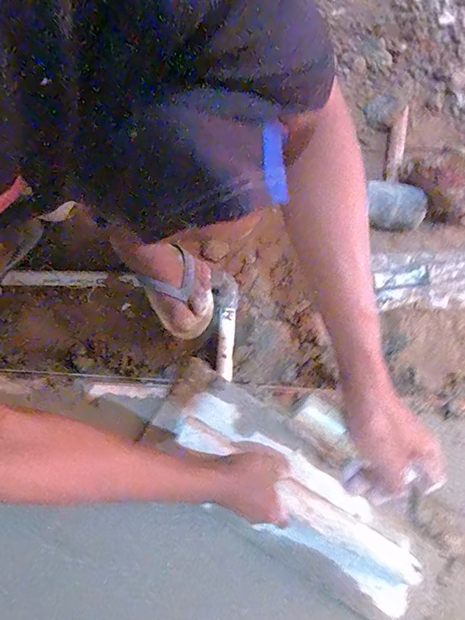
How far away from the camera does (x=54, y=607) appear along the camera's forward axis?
40.6cm

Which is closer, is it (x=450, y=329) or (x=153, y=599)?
(x=153, y=599)

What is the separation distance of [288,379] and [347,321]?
11.31 inches

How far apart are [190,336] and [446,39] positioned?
0.768 meters

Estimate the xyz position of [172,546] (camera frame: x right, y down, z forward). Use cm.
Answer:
(-8.0, 31.6, 51.6)

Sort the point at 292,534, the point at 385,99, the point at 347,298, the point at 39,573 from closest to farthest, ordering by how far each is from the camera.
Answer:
the point at 347,298 < the point at 39,573 < the point at 292,534 < the point at 385,99

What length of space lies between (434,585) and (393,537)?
8.4 cm

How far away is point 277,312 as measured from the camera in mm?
654

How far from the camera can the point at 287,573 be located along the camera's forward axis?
53.4cm

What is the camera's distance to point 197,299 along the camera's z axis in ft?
1.990

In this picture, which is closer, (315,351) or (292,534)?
(292,534)

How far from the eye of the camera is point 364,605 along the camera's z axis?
0.522m

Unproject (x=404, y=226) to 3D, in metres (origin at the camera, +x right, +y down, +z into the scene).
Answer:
(0.286, -0.139, 0.635)

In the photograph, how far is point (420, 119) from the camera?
2.388ft

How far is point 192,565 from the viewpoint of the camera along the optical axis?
51.1 centimetres

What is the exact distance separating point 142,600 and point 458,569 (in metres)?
0.411

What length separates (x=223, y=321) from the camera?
0.635m

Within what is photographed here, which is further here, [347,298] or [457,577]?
[457,577]

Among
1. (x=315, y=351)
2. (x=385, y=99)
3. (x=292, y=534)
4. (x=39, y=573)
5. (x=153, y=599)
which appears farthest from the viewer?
(x=385, y=99)

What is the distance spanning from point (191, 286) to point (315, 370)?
242mm

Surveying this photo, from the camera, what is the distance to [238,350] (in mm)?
635

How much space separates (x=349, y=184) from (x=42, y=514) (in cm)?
48.9

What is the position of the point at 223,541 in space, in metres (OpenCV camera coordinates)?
(-0.013, 0.315, 0.529)
